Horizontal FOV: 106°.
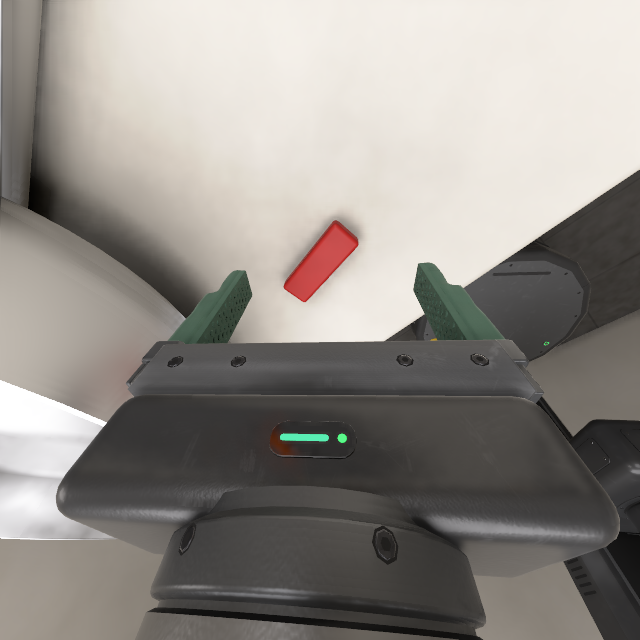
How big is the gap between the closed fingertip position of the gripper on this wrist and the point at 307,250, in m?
0.10

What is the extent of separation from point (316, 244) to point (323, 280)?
38mm

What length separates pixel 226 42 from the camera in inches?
6.62

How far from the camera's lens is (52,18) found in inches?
6.61

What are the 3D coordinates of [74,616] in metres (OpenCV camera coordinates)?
(-1.078, 1.302, 1.058)

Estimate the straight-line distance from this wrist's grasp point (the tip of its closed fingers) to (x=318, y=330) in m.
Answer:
0.16

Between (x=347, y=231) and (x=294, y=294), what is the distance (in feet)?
0.28

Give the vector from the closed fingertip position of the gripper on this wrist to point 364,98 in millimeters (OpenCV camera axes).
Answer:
(27, -139, 18)

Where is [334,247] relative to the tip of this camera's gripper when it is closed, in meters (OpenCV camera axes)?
(0.007, -0.043, 0.069)

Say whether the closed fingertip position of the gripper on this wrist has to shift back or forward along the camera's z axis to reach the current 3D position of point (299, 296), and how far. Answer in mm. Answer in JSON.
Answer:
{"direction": "forward", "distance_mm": 106}

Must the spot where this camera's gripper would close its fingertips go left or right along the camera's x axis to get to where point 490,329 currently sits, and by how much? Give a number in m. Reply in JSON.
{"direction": "right", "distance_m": 0.062}

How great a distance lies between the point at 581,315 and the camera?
82.1 cm

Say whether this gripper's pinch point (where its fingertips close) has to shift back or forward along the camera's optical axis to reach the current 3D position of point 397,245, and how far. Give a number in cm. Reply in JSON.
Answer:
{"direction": "forward", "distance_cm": 8.1}

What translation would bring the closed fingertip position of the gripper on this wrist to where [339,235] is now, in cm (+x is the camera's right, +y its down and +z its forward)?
(1.1, -5.2, 6.2)

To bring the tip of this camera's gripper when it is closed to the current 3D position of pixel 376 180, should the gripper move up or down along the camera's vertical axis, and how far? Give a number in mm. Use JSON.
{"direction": "up", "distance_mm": 95}

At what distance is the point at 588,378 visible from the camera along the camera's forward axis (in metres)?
1.06

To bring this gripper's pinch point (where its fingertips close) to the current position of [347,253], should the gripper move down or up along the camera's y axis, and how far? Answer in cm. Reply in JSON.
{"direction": "up", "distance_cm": 3.8}

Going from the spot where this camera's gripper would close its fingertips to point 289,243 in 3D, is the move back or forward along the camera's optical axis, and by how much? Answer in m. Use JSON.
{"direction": "forward", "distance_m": 0.089}

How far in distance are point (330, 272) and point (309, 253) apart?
0.03 meters

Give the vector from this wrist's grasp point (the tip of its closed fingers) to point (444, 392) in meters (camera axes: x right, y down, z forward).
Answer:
(0.025, 0.045, -0.100)
